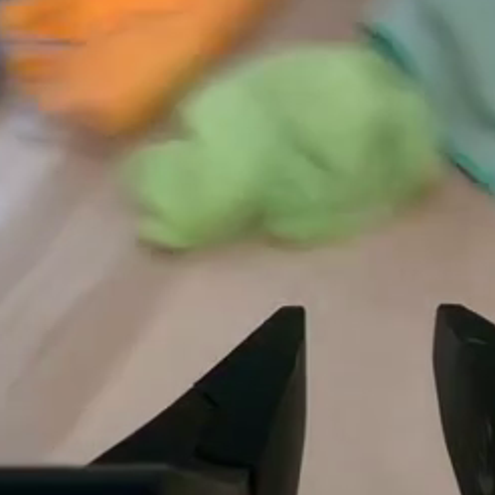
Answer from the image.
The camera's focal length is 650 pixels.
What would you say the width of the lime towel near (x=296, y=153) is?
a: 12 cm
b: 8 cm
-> a
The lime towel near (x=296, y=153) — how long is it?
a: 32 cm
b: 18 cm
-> b
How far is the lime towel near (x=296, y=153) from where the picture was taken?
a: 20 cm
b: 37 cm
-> b
